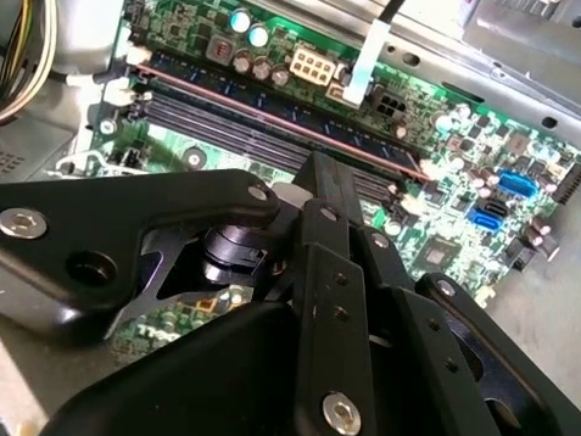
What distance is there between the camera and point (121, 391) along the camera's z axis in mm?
60

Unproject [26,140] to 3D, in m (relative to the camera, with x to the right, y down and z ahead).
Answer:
(-0.121, -0.035, 0.221)

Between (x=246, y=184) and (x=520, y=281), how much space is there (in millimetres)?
224

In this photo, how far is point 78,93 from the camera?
0.772 ft

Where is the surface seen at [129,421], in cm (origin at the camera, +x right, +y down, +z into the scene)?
(-1.9, 2.4, 5.7)

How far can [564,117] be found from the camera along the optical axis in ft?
0.817

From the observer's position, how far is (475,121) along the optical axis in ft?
0.781

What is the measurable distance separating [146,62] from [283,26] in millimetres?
62

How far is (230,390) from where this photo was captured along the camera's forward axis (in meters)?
0.068

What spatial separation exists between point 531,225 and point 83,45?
0.827ft

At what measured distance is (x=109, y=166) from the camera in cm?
22.9

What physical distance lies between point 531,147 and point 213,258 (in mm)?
204

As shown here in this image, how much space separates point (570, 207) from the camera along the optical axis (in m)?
0.258

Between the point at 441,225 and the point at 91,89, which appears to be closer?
the point at 91,89

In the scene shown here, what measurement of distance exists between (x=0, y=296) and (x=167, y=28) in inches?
6.88

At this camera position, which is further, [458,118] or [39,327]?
[458,118]

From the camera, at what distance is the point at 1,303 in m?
0.066

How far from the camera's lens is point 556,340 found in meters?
0.244

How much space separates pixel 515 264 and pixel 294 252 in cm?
21.4

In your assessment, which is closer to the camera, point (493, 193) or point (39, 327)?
point (39, 327)

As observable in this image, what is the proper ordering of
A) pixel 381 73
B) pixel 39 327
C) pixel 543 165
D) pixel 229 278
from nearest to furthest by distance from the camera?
pixel 39 327 < pixel 229 278 < pixel 381 73 < pixel 543 165

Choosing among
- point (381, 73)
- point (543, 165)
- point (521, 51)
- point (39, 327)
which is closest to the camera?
point (39, 327)

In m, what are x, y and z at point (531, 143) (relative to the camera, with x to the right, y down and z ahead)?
(0.125, -0.039, 0.244)
